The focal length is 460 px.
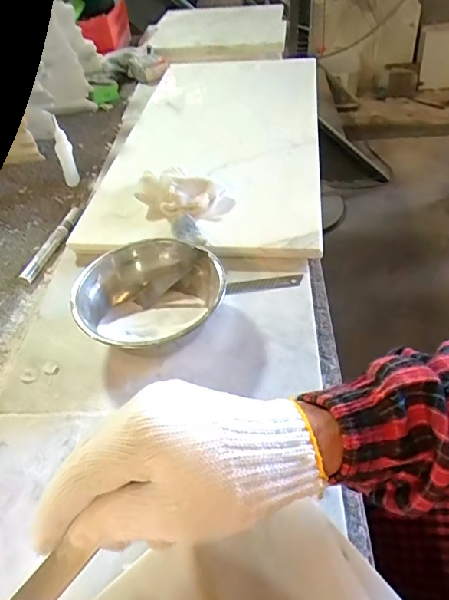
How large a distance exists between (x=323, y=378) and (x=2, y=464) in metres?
0.29

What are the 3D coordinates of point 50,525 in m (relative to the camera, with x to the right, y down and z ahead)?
(-0.085, 0.110, 0.224)

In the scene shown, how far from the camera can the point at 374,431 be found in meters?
0.23

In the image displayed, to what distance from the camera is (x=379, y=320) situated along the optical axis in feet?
5.04

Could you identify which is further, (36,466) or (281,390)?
(281,390)

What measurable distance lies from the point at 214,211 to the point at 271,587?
1.387 feet

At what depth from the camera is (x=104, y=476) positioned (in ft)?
0.71

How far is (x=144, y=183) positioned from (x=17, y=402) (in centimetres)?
31.1

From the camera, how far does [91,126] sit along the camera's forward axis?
2.906 feet

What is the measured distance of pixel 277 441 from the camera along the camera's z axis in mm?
219

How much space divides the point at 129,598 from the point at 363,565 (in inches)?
6.18

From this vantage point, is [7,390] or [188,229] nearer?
[7,390]

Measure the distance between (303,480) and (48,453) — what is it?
25.7 centimetres

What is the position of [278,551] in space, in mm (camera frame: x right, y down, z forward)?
(35, 161, 295)

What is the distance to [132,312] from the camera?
492mm

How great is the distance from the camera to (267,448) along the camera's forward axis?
216mm

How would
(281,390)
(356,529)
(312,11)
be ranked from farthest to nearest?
(312,11) > (281,390) > (356,529)

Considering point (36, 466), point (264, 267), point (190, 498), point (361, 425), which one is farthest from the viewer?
point (264, 267)

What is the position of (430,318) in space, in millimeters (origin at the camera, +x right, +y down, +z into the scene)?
(680, 62, 1517)

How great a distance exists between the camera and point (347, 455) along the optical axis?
0.745ft

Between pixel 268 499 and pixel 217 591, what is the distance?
0.10 metres

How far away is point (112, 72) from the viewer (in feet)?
3.35

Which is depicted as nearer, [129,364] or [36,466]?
[36,466]
